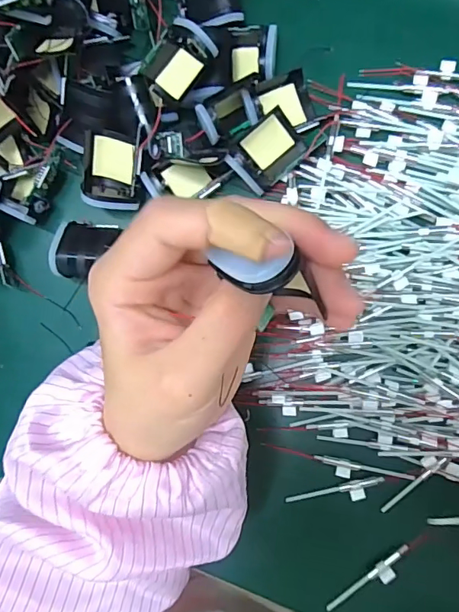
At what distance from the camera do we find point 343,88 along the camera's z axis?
30.1cm

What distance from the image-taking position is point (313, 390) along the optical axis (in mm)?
291

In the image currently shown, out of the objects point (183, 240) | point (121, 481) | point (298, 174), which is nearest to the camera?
point (183, 240)

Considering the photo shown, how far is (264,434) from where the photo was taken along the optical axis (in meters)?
0.297

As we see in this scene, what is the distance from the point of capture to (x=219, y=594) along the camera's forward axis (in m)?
0.374

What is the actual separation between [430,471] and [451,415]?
0.035 m

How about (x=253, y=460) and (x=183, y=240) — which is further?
(x=253, y=460)

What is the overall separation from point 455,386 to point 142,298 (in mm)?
196

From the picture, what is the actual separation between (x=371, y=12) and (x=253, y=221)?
23.8 centimetres

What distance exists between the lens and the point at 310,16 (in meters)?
0.306

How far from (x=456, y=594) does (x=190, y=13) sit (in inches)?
15.93

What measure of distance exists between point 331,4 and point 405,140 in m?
0.099

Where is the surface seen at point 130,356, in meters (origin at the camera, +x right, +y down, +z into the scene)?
(-0.035, 0.018, 0.174)

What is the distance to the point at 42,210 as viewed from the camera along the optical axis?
318mm

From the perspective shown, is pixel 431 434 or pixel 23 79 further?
pixel 23 79

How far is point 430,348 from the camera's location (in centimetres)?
27.4

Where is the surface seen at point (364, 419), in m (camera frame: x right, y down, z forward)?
(0.082, 0.069, 0.284)

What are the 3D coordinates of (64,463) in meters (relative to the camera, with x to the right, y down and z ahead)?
(-0.065, 0.062, 0.189)

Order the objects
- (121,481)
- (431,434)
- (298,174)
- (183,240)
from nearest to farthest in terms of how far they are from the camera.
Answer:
1. (183,240)
2. (121,481)
3. (431,434)
4. (298,174)

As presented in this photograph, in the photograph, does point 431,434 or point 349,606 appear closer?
point 431,434

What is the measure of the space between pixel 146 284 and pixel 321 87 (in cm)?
20.8

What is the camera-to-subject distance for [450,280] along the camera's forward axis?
0.890 feet

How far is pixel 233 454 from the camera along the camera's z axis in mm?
219
